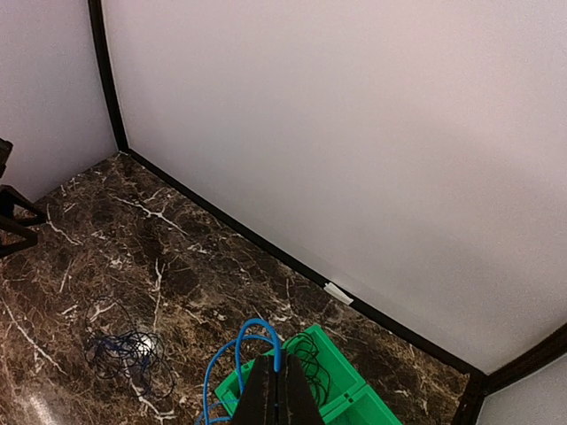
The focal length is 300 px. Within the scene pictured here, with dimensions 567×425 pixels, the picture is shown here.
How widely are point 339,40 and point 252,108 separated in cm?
20.0

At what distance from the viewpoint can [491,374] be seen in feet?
1.401

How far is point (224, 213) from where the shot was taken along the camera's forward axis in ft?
2.379

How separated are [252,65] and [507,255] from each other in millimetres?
466

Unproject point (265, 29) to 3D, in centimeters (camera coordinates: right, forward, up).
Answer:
(-1.4, 38.4, 26.5)

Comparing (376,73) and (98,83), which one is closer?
(376,73)

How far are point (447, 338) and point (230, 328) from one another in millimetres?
400

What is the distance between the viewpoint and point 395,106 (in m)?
0.335

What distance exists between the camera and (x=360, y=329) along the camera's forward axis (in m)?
0.507

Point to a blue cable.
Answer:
(237, 344)

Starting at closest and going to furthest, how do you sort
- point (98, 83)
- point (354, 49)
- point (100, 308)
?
point (354, 49), point (100, 308), point (98, 83)

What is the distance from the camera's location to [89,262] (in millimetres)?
573

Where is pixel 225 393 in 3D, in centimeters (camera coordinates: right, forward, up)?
(-7.1, 38.1, -25.9)

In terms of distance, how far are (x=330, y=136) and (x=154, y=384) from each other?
1.555ft

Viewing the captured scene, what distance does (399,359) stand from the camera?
463mm

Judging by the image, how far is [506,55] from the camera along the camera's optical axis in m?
0.216

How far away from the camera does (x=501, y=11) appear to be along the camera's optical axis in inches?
7.62

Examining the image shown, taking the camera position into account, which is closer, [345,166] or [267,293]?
[345,166]
